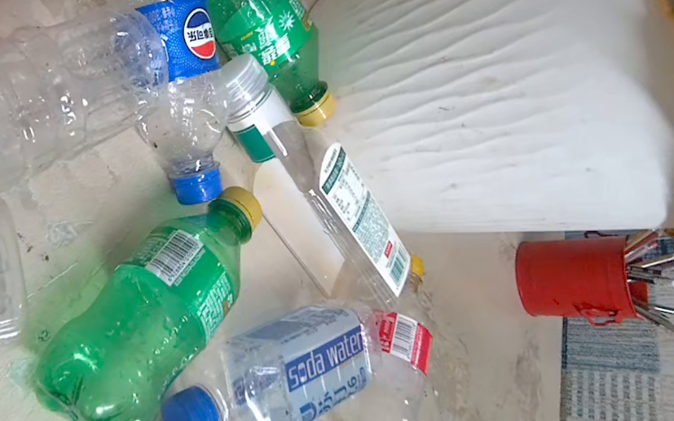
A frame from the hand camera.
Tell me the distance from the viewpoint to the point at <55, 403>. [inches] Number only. 9.3
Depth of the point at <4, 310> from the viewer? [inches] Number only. 7.3
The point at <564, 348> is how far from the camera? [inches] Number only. 37.1
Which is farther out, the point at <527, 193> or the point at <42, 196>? point at <527, 193>
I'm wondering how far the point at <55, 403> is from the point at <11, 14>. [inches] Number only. 7.6
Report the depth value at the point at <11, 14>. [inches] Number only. 10.3
